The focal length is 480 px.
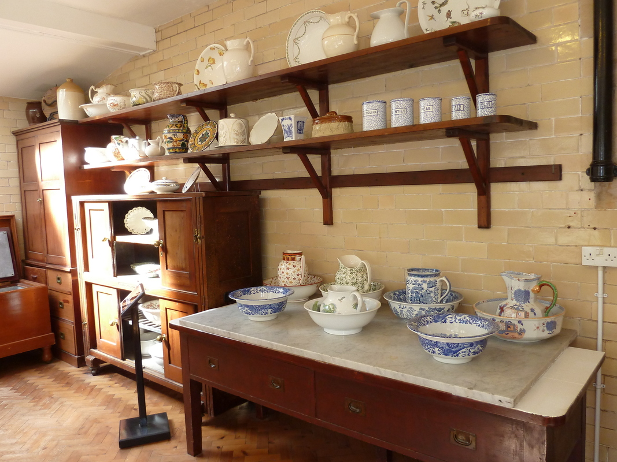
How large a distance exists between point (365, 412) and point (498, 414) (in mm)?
467

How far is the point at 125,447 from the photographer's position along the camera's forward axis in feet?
8.40

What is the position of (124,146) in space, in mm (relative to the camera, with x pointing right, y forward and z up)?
(-1287, 3367, 589)

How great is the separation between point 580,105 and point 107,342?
3.24 meters

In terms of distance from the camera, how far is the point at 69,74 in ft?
12.7

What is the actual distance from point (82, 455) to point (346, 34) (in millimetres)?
2480

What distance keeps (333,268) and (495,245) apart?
91cm

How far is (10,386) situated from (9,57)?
2385 millimetres

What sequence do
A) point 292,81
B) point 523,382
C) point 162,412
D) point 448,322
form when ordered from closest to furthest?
point 523,382 → point 448,322 → point 292,81 → point 162,412

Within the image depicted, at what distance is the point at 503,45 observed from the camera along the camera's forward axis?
1.93m

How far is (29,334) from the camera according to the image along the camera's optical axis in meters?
3.74

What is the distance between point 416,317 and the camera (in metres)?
1.86

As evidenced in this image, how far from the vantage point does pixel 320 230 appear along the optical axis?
2.73 metres

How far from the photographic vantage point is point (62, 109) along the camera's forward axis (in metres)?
3.69

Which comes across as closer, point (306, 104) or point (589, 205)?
point (589, 205)

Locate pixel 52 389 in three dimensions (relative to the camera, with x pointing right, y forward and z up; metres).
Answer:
(-1.79, 3.36, -1.11)

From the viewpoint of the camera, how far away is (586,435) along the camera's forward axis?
1943 mm

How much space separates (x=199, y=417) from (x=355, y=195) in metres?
1.39

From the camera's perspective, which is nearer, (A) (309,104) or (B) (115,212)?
(A) (309,104)

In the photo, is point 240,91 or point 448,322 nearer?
point 448,322

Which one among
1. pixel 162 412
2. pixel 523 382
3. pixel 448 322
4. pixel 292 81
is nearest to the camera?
pixel 523 382

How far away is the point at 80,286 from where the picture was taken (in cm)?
364

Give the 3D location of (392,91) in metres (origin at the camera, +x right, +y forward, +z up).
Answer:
(0.42, 2.37, 0.69)
